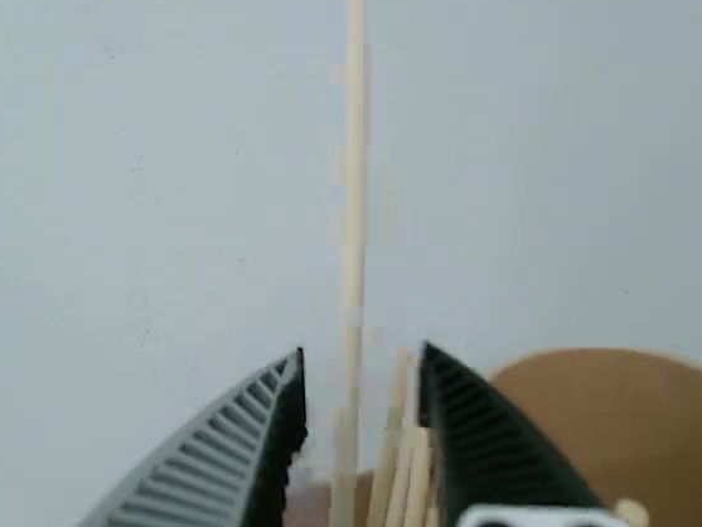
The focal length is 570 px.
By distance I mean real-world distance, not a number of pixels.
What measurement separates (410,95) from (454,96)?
0.87 inches

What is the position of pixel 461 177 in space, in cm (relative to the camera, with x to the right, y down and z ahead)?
(5.7, -4.4, 29.1)

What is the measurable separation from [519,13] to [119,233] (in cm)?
21.5

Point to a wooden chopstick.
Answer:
(356,153)

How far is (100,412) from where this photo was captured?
30.9 centimetres

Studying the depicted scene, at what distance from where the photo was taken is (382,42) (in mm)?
260

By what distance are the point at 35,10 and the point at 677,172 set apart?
0.318m

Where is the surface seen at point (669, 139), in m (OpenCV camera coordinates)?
(0.170, -0.066, 0.301)

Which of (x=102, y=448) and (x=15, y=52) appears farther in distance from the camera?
(x=102, y=448)

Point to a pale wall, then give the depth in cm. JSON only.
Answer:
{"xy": [592, 153], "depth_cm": 29.7}

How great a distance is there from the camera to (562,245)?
1.031 feet

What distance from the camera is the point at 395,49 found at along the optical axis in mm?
262

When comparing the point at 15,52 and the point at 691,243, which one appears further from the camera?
the point at 691,243

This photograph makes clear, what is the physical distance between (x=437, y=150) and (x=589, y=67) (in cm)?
8.5

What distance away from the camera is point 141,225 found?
27.5 centimetres

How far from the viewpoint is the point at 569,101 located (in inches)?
11.22

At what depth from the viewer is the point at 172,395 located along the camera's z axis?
0.311 m

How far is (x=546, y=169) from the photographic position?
0.973 ft
